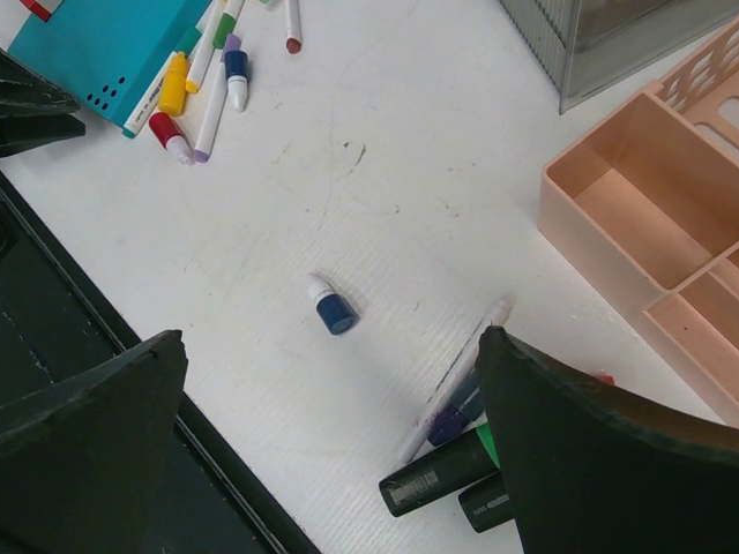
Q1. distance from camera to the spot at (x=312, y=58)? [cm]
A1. About 42.3 cm.

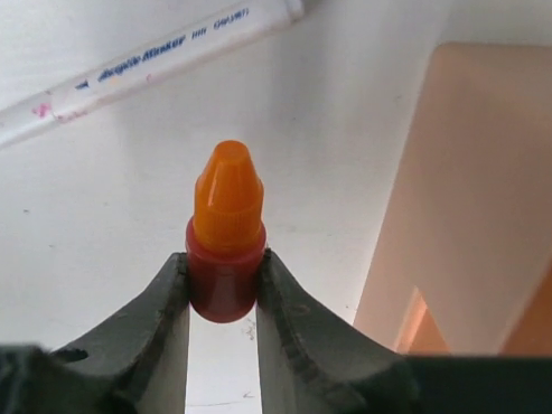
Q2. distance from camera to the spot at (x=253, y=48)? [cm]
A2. About 17.3 cm.

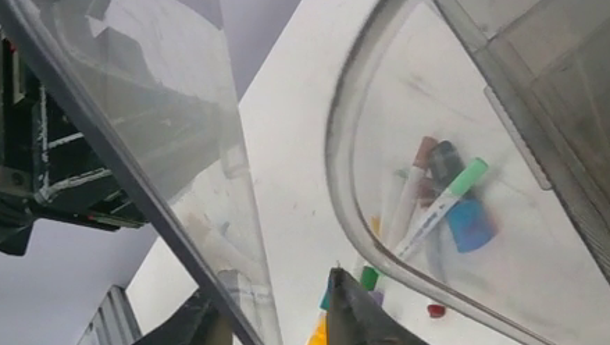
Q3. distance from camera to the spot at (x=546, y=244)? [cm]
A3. About 40.4 cm.

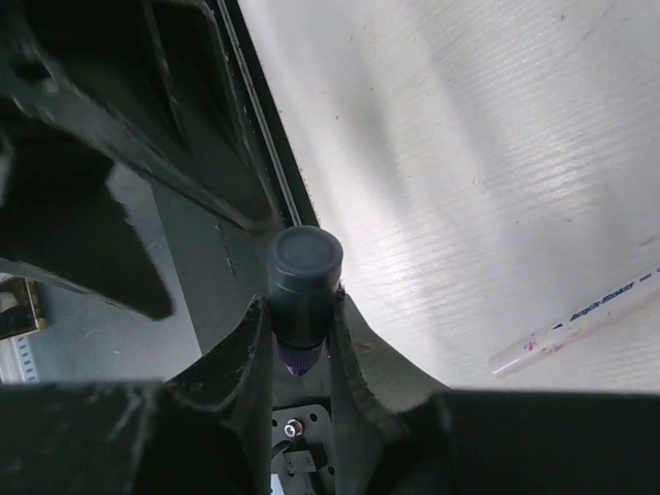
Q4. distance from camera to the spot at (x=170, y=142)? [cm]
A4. About 13.6 cm.

